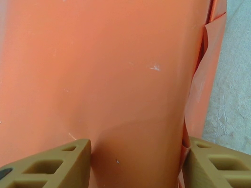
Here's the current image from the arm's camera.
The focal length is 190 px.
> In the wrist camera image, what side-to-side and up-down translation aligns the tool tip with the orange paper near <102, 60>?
1.7 centimetres left and 3.7 centimetres up
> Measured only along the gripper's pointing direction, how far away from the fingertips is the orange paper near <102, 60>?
about 2.3 centimetres
